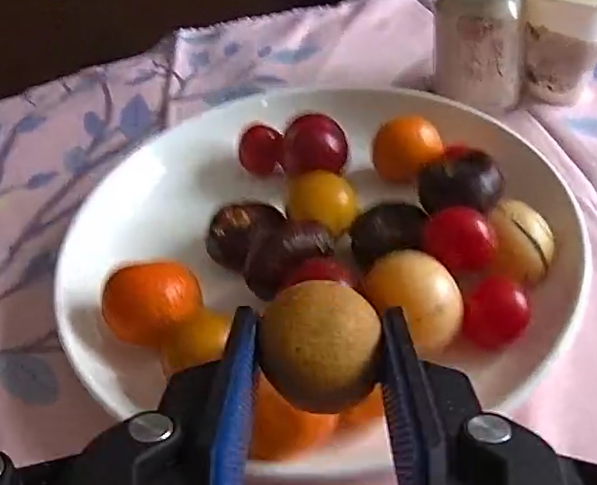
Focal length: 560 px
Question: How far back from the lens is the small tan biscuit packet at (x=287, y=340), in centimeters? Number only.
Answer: no small tan biscuit packet visible

Question: Estimate the camera's range to the spot at (x=312, y=345). Measure in centimeters. Number only.
Answer: 11.0

Question: Give a pixel on the white plate, and its distance along the optical axis in centimeters.
Answer: (x=137, y=227), 29.7 centimeters

Question: Point to a tan round fruit.
Answer: (x=321, y=344)

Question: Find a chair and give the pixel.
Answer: chair not found

